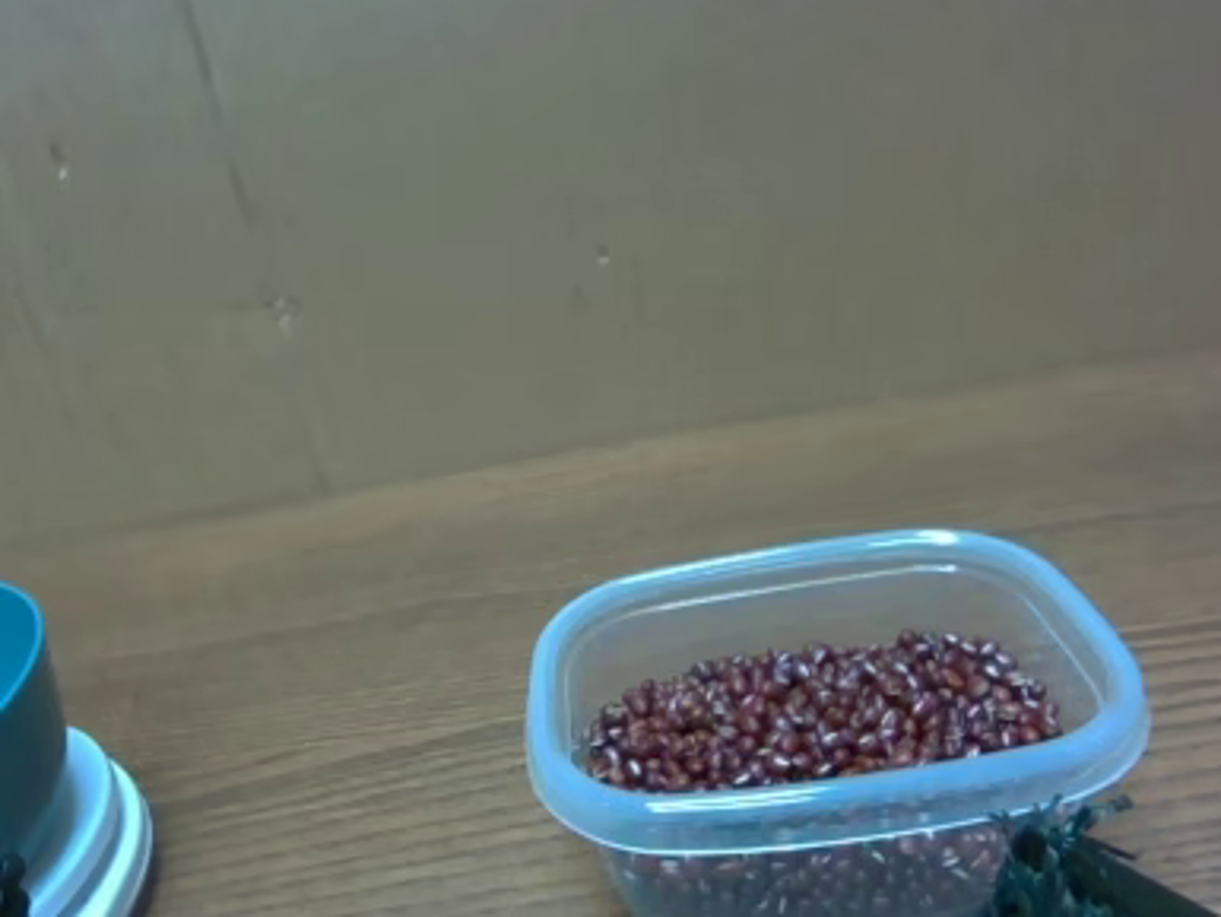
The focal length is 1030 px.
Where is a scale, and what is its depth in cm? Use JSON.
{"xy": [87, 874], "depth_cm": 33.1}
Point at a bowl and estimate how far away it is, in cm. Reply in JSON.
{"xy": [842, 861], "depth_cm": 25.3}
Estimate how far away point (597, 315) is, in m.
0.596
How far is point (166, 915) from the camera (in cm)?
35.1
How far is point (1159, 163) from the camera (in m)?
0.547
